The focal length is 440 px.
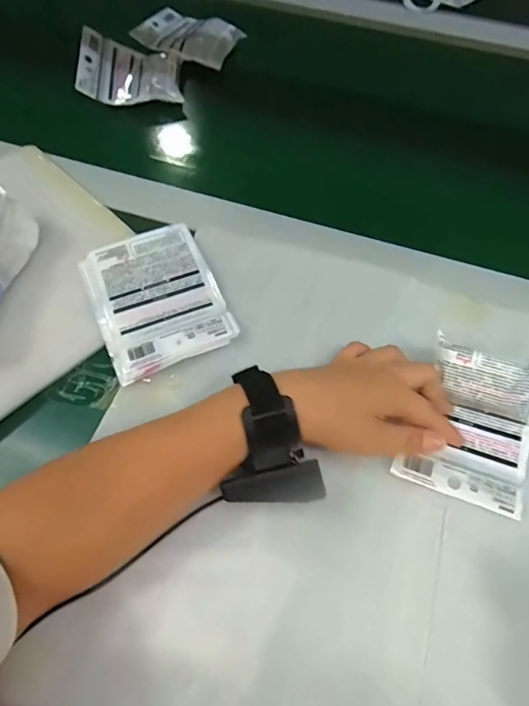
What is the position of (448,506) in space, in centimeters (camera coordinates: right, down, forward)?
(13.7, 11.5, 33.0)

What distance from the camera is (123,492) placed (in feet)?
0.93

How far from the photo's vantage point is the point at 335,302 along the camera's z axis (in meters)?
0.41

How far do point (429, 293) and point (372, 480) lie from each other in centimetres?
19.1

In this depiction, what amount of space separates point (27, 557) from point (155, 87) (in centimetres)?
53.3

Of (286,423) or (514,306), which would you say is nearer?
(286,423)

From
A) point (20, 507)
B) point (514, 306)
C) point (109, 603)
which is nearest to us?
point (20, 507)

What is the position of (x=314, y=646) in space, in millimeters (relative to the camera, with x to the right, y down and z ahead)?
(33, 196, 294)

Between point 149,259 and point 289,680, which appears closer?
point 289,680

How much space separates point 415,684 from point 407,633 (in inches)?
1.08

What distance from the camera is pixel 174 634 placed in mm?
288

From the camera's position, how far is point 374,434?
30.7cm

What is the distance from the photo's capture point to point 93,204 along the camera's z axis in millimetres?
599

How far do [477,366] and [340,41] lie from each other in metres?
0.49

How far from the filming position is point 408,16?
25.04 inches

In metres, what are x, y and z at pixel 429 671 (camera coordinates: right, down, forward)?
(0.107, 0.206, 0.286)

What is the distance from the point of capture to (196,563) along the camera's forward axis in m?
0.31

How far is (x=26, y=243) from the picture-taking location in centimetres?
41.7

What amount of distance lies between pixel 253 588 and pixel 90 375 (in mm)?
218

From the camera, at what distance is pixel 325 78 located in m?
0.61

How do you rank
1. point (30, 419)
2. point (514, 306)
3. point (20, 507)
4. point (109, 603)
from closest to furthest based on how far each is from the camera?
point (20, 507)
point (109, 603)
point (30, 419)
point (514, 306)

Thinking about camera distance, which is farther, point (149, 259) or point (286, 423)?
point (149, 259)

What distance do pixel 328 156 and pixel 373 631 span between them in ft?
2.00
